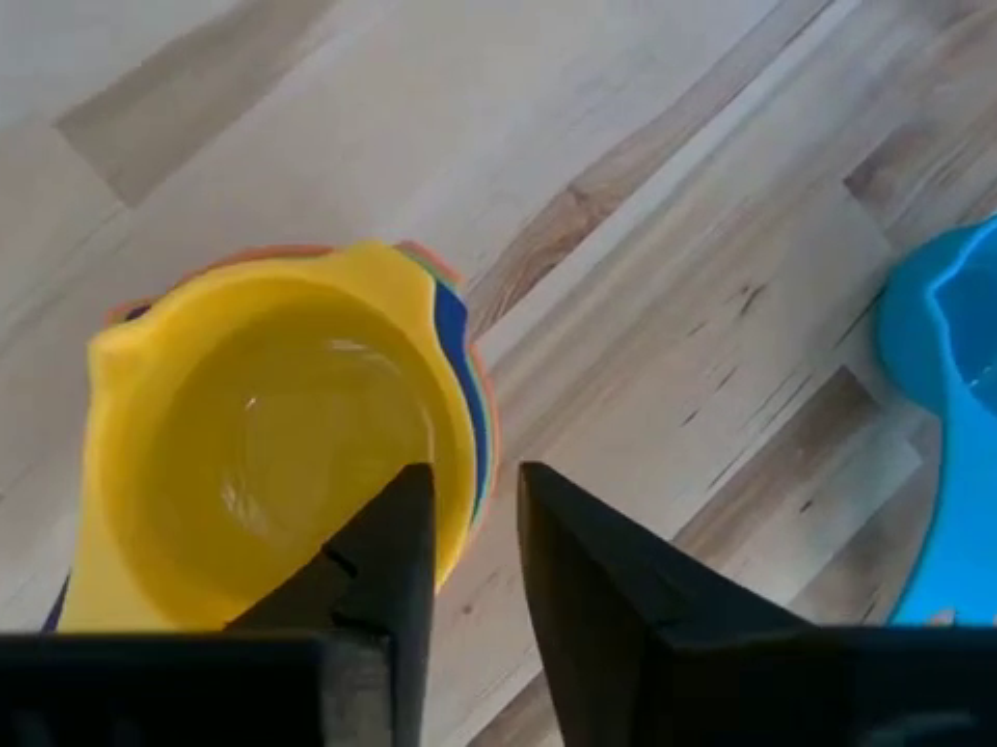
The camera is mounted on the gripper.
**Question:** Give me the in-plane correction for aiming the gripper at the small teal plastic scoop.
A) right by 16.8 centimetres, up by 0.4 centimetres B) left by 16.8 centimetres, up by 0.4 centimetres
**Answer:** A

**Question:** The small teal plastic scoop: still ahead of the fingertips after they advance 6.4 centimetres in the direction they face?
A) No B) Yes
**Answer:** B

